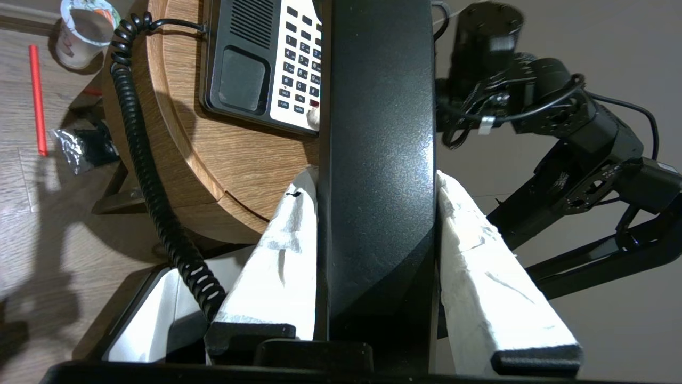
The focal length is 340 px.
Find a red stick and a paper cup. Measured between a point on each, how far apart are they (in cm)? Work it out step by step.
Red stick: at (37, 101), depth ≈ 71.4 cm
Paper cup: at (85, 32), depth ≈ 66.0 cm
Gap in the image plane ≈ 18.9 cm
Depth gap = 71.4 − 66.0 = 5.4 cm
Distance = √(gap in the image plane² + depth gap²) = √(18.9² + 5.4²) = 19.7 cm
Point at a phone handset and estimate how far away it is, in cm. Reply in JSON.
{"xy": [378, 134], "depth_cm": 9.4}
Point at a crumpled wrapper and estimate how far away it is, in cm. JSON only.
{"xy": [85, 149], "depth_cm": 76.9}
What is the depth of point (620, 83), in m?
0.742
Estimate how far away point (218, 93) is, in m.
0.333
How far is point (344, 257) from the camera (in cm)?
9.1
